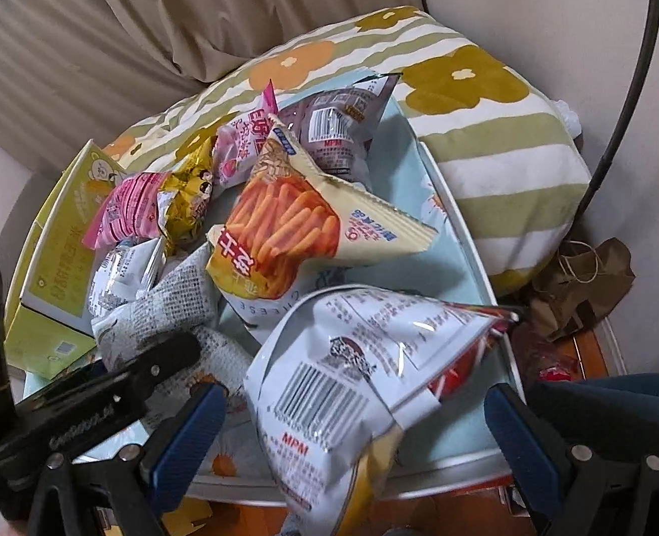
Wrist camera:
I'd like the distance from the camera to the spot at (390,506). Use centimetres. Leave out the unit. 66.0
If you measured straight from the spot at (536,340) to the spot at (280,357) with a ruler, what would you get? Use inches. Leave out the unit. 25.2
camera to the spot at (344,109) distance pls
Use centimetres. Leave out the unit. 17.3
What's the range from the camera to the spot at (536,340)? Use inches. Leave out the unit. 21.1
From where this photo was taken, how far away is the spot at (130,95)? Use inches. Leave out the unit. 41.4
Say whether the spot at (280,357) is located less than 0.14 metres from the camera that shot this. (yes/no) Yes.
